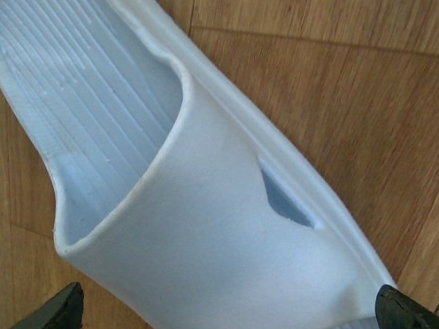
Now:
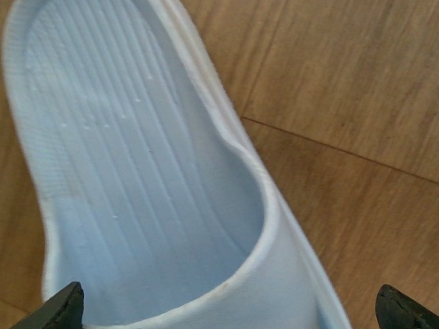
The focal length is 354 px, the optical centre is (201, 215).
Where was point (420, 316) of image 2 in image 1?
on the gripper
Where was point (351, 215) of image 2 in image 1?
[313, 107]
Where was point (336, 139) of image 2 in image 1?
[285, 27]
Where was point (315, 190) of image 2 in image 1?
[272, 88]
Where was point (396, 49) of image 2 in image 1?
out of view
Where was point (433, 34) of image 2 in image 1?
out of view
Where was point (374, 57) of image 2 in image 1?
out of view
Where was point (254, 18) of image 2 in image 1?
out of view
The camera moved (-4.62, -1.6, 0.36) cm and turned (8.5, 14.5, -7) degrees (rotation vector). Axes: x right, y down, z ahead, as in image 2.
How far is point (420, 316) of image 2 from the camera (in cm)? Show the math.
In image 1: it moves with the camera, so can't triangulate
Depth ≈ 8.2 cm
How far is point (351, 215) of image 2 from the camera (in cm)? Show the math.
In image 1: (313, 107)
Lens distortion: small
Corrected for the turn = (313, 107) rotated by (-8.5, -14.5, 7) degrees = (226, 174)
Disparity in x = 226 - 351 = -125 px
Pixels from centre = 226 - 201 = 25 px
Depth = (focal length · move right - pixels from centre · move ahead) / disparity = (354 · (-4.62) - 25 · 0.36) / (-125) = (-1635.48 - 9) / (-125) = -1644.48 / (-125) = 13.2 cm
